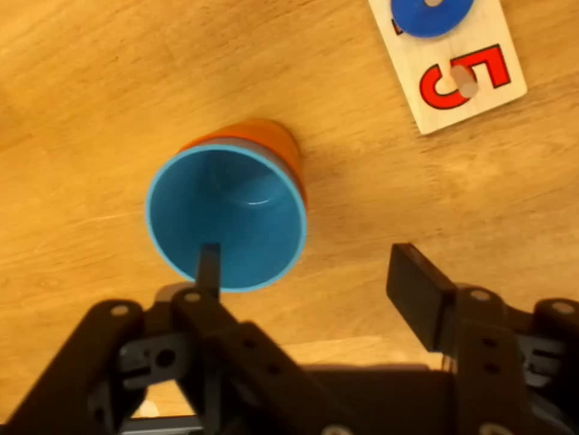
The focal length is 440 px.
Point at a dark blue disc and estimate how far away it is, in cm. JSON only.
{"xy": [427, 22], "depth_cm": 22.0}
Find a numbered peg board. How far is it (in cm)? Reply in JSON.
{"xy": [475, 46], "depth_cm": 22.5}
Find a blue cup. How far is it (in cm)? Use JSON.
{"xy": [223, 195], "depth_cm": 30.3}
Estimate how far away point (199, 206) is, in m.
0.28
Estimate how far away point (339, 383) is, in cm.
9.0
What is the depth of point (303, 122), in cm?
28.0
